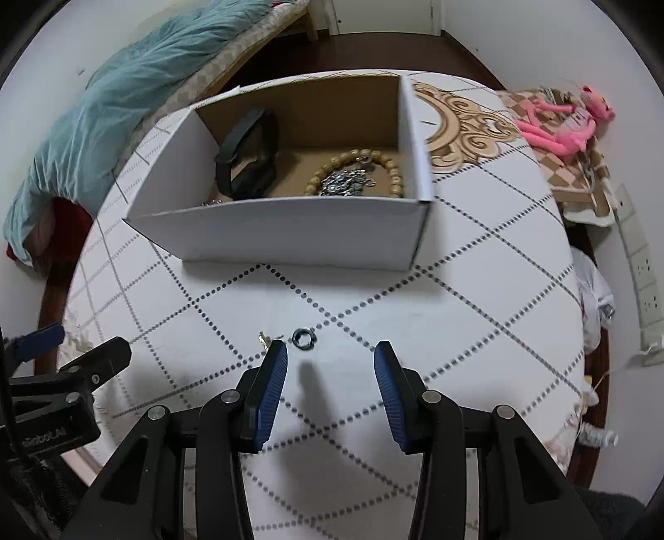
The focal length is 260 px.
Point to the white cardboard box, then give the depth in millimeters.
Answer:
(290, 233), 125 millimeters

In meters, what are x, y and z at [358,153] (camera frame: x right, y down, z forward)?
(0.022, -0.101, 0.182)

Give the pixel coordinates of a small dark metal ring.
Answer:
(303, 337)

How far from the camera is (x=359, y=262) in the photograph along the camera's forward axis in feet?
0.49

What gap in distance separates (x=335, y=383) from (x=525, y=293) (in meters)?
0.14

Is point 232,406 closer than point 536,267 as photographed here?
Yes

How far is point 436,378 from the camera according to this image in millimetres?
128

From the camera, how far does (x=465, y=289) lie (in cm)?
14.2

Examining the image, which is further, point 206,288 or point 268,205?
point 206,288

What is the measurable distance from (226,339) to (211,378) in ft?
0.10

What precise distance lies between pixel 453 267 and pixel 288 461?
0.16 metres

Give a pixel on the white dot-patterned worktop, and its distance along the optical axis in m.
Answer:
(456, 290), 0.143 m

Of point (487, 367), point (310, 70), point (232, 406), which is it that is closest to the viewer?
point (232, 406)

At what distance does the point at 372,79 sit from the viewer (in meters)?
0.13

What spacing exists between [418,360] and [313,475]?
0.09 metres

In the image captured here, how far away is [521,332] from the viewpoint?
0.412ft

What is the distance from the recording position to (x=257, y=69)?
1.22 m

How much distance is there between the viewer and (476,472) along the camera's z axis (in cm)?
10.2

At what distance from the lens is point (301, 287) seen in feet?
0.53

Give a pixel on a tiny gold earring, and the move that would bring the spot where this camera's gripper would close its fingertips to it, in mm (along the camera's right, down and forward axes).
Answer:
[263,339], offset (-42, -1, 23)

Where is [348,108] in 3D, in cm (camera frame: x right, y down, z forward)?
(1.4, -13.0, 15.9)
